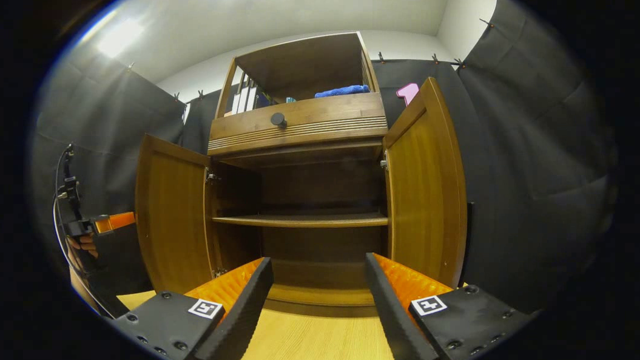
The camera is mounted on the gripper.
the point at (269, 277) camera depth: 13.6 centimeters
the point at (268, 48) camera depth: 71.4 centimeters
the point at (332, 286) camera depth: 77.2 centimeters
